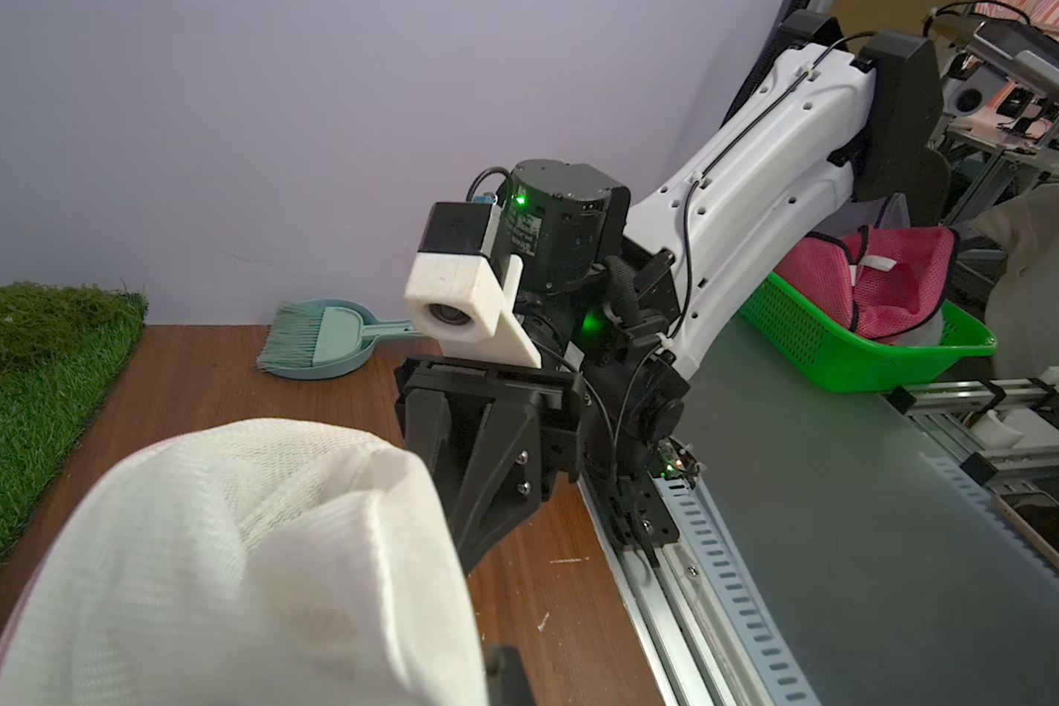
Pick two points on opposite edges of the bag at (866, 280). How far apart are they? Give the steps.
Physical size ≈ 13.8 cm
Edge pixels: (865, 337), (867, 226)
Size in the image = √((867 - 865)² + (337 - 226)²) = 111 px
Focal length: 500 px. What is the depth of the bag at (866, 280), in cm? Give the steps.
Depth = focal length · physical size / size in the image = 500 · 13.8 / 111 = 62.2 cm
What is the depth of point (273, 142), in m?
0.539
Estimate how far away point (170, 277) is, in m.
0.600
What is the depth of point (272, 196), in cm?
57.3
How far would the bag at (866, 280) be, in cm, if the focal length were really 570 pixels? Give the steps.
Depth = focal length · physical size / size in the image = 570 · 13.8 / 111 = 70.9 cm
